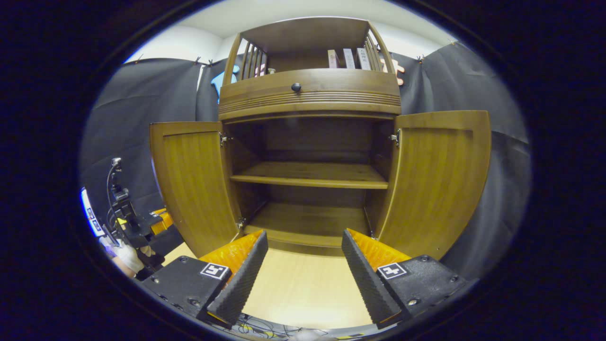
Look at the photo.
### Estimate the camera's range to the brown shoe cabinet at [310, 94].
The distance from the camera to the brown shoe cabinet at [310, 94] is 36.7 cm.

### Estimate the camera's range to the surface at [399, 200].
The distance from the camera to the surface at [399, 200] is 34.2 cm.

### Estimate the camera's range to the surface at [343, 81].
The distance from the camera to the surface at [343, 81] is 33.8 cm.

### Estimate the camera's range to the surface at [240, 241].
The distance from the camera to the surface at [240, 241] is 11.8 cm.

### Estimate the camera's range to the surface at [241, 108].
The distance from the camera to the surface at [241, 108] is 40.9 cm.

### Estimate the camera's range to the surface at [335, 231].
The distance from the camera to the surface at [335, 231] is 61.6 cm.

